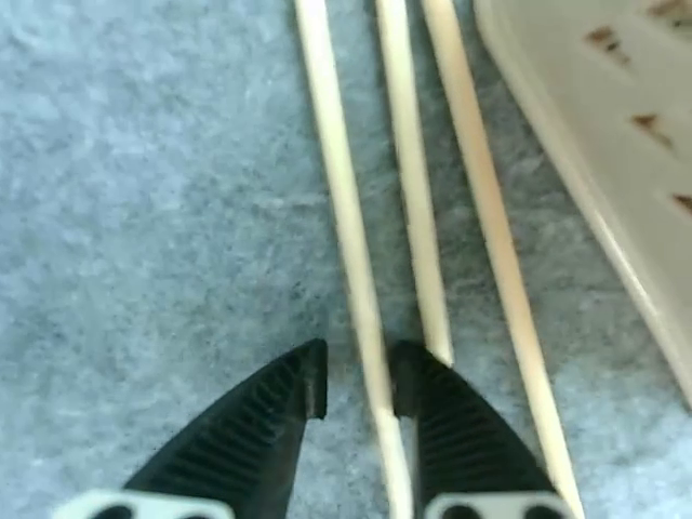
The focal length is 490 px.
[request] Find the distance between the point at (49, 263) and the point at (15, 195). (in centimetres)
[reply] Around 1.6 centimetres, point to point.
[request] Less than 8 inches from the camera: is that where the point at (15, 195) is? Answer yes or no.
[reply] Yes.
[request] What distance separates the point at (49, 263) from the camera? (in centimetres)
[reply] 11.1 centimetres, roughly.
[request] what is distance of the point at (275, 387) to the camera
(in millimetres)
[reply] Depth: 102 millimetres.
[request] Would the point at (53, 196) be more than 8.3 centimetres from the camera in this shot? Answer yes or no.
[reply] Yes.
